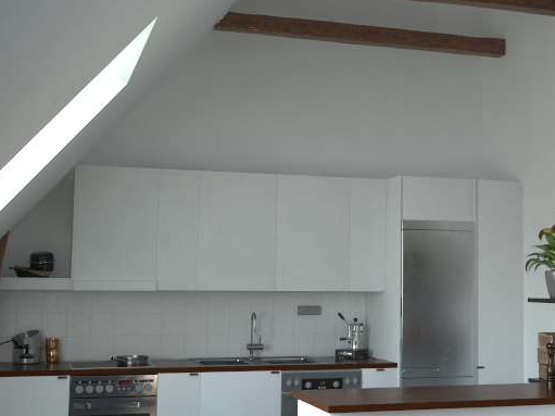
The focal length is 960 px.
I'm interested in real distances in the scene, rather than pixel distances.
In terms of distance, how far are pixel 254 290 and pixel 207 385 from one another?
826 mm

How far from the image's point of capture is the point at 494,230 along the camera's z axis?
7.63 meters

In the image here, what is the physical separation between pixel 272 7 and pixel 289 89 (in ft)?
2.33

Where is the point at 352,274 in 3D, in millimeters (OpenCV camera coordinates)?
(595, 525, 7623)

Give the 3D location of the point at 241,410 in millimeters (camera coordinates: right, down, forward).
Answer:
(-252, 1458, 7062)

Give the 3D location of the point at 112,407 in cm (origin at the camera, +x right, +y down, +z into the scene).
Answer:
(-112, 137, 682)

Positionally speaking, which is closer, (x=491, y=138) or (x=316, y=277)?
(x=316, y=277)

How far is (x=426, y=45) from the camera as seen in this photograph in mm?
7937

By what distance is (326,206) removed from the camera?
7.61 m

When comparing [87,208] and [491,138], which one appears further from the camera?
[491,138]

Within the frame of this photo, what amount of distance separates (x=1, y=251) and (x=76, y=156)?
0.88 meters

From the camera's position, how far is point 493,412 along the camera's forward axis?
16.6 ft

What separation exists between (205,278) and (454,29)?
126 inches

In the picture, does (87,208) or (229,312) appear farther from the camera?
(229,312)

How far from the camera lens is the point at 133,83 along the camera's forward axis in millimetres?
5585

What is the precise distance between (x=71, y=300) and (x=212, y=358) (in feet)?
3.85

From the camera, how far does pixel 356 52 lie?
8.26m

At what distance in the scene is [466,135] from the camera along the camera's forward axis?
8.44m

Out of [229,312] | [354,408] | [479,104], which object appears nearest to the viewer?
[354,408]

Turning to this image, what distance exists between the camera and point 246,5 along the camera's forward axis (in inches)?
317

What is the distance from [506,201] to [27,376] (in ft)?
12.6

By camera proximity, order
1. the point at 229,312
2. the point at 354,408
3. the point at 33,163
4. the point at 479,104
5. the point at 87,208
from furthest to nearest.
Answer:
the point at 479,104 → the point at 229,312 → the point at 87,208 → the point at 33,163 → the point at 354,408

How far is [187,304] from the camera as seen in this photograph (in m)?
7.77
